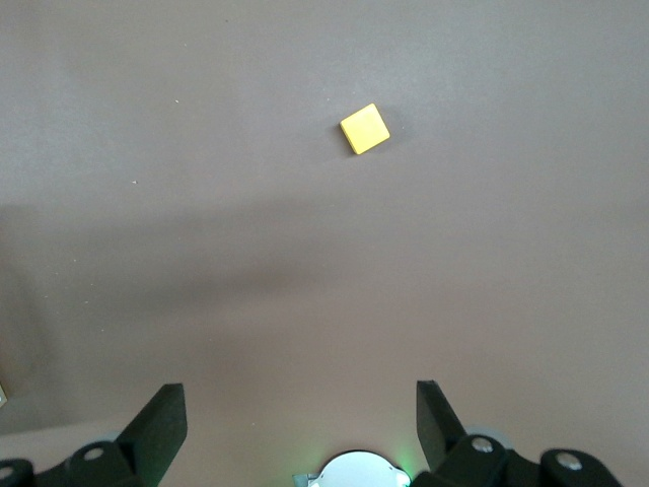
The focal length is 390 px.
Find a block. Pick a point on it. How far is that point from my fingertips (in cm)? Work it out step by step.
Where the fingertips would meet: pixel (301, 388), depth ≈ 16.4 cm
Block: pixel (363, 130), depth ≈ 52.8 cm
Ahead = object depth - fingertip depth = 52.8 - 16.4 = 36.4 cm
Right of the fingertips ≈ 6.0 cm
Down from the fingertips ≈ -21.4 cm
Distance = √(ahead² + right² + down²) = √(36.4² + 6.0² + (-21.4)²) = 42.6 cm
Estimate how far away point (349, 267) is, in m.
0.614
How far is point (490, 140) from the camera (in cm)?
56.6
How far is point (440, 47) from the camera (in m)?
0.535
